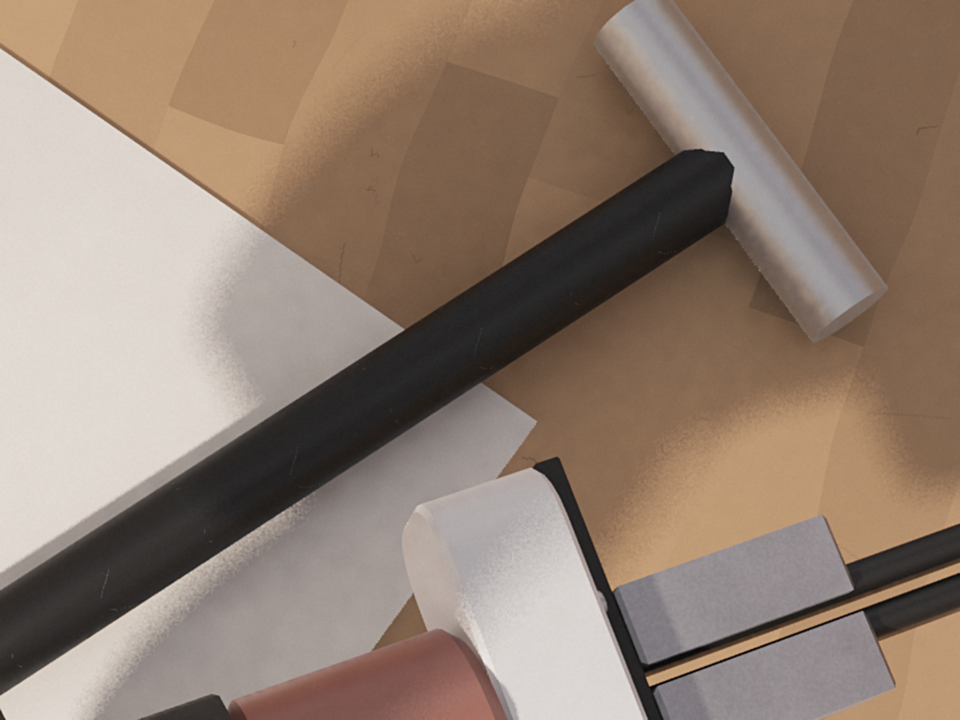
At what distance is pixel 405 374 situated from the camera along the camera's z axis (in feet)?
2.003

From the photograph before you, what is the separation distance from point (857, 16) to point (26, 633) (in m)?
0.307

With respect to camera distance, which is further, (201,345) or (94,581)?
(201,345)

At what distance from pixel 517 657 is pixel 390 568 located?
19.3 cm

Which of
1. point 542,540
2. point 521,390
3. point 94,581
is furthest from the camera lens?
point 521,390

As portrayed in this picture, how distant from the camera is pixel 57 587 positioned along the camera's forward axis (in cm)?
59.5

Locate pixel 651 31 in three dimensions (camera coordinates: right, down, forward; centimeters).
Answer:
(5.0, -9.5, 63.6)

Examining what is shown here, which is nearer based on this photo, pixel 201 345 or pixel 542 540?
pixel 542 540

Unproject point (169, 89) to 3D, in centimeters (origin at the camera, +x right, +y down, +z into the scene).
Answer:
(-9.4, -8.2, 66.0)

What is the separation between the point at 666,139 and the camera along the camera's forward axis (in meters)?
0.641

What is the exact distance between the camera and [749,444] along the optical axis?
63.4 cm

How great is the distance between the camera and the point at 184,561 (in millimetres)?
602

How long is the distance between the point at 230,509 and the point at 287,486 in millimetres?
17

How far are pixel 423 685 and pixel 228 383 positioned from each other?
22.5 centimetres

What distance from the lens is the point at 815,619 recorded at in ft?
2.040

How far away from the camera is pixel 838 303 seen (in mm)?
617

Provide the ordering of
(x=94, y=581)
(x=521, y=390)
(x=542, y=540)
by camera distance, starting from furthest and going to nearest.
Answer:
(x=521, y=390), (x=94, y=581), (x=542, y=540)

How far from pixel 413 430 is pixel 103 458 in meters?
0.089

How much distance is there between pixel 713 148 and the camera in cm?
62.9

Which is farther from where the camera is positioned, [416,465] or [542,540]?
[416,465]

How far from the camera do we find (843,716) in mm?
615

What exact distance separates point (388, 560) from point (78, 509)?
0.090 meters

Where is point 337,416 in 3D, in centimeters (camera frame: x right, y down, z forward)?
(-4.0, 1.6, 60.7)
